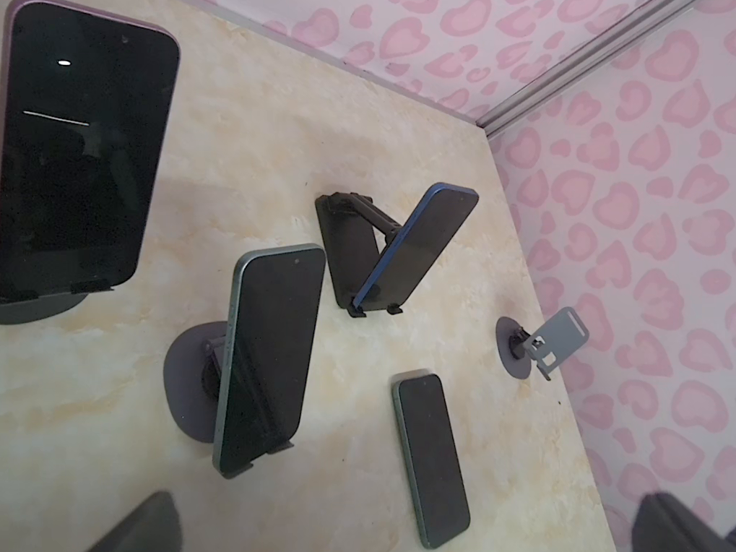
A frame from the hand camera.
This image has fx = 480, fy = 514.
Q1. If you covered the half of the photo that doesn't show the round stand at x=191, y=380, which half would stay visible, left or right?
A1. left

Q2. Which way, right or left, should the robot turn its wrist to bring the round stand at x=191, y=380 to the middle of the picture?
A2. left

Q3. Would a small leftward shift of the gripper, as seen by the wrist camera, take it toward or away from the blue phone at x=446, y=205?
A3. away from

